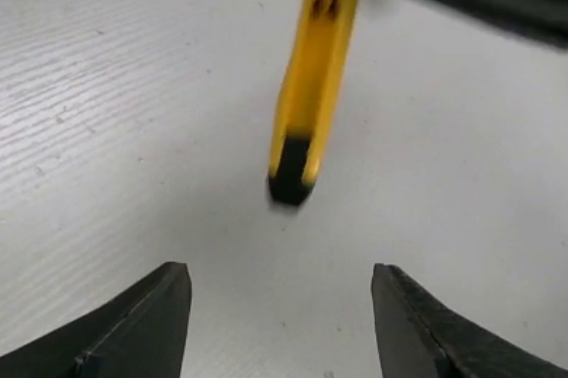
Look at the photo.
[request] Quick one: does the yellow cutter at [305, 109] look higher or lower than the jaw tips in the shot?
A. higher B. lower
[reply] A
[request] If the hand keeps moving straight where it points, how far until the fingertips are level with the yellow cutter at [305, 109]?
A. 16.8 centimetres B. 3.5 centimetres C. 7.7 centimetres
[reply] B
